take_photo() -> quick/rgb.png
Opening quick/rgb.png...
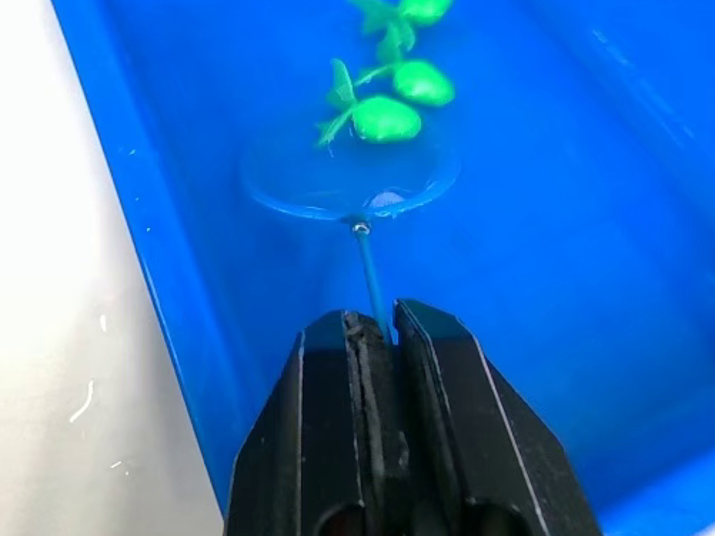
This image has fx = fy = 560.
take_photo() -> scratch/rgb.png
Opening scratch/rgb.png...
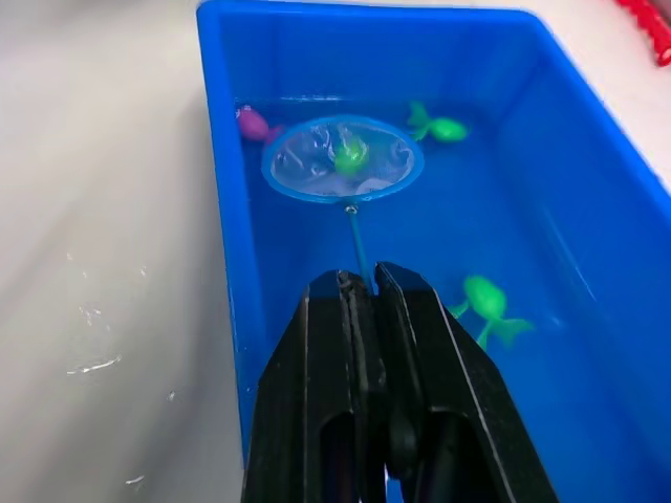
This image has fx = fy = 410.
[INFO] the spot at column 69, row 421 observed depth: 0.176m
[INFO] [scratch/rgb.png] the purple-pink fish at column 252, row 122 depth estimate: 0.236m
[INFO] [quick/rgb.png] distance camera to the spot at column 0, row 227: 0.213m
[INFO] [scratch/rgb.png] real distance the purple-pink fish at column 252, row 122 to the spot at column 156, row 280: 0.102m
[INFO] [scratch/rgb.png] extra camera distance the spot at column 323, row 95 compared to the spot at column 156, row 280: 0.041m
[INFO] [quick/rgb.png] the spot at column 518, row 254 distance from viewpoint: 0.207m
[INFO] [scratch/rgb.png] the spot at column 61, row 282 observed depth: 0.205m
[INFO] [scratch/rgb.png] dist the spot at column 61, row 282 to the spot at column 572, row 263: 0.271m
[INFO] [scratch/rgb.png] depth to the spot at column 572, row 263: 0.231m
